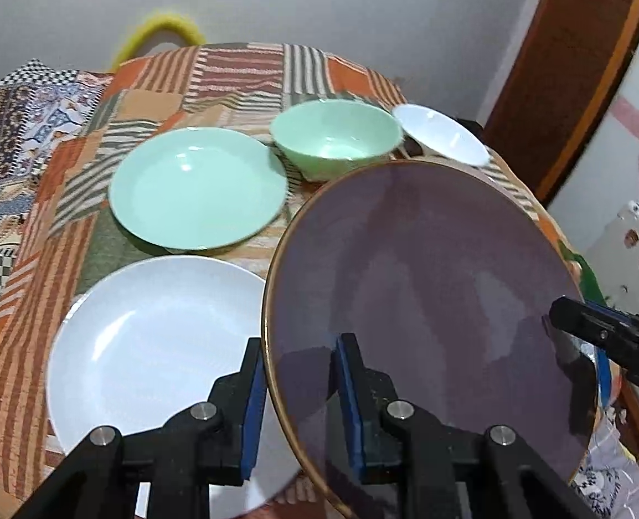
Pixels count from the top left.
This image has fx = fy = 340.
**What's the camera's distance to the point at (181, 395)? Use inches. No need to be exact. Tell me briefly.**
In this image, the depth of the point at (181, 395) is roughly 8in.

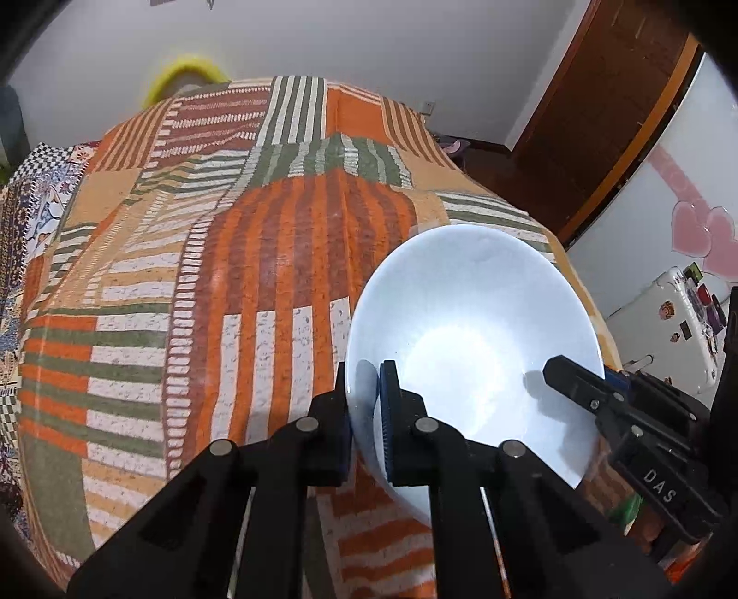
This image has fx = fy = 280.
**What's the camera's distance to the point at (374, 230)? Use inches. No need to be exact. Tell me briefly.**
In this image, the depth of the point at (374, 230) is roughly 8in.

